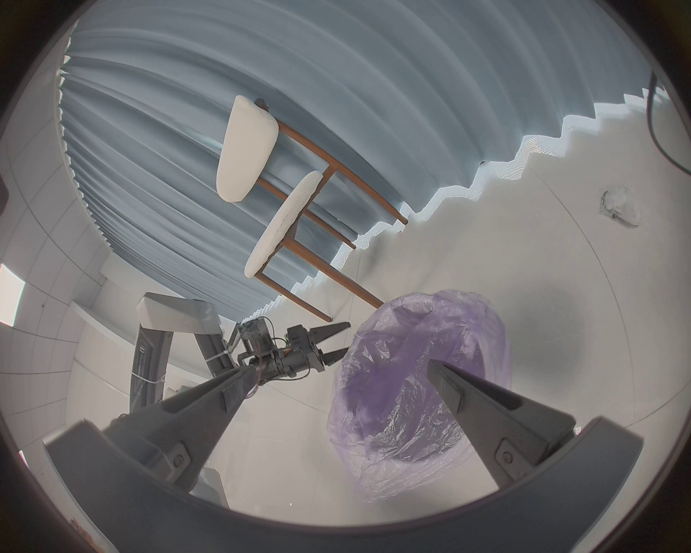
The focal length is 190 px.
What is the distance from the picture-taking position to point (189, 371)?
247.5 centimetres

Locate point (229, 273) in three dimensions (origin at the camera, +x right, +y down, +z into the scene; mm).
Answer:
(-992, -28, 1466)

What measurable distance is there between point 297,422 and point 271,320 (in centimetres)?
107.0

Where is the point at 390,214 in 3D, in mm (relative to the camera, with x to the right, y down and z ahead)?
(197, -265, 768)

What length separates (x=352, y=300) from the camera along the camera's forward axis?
0.817 meters

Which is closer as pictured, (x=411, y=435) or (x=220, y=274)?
(x=411, y=435)

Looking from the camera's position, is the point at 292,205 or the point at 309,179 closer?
the point at 292,205

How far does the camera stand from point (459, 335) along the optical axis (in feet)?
0.593

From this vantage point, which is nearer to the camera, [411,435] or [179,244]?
[411,435]

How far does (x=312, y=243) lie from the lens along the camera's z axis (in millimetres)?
1041

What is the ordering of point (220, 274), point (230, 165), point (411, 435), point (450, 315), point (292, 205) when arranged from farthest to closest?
1. point (220, 274)
2. point (230, 165)
3. point (292, 205)
4. point (450, 315)
5. point (411, 435)

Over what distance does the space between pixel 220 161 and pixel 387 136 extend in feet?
2.212

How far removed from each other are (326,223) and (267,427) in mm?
1181

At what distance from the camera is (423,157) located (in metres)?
0.557

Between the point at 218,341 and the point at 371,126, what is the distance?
2.375 ft

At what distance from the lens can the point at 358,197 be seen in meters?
0.805

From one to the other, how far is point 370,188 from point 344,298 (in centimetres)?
49.3

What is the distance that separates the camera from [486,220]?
0.464 metres

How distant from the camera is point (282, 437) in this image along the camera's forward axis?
0.697m

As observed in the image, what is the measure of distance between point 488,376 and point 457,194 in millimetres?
679

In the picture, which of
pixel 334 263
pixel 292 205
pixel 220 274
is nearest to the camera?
pixel 292 205

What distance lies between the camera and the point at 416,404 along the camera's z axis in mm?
172

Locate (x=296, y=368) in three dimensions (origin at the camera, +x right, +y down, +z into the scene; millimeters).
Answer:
(-93, 178, 333)
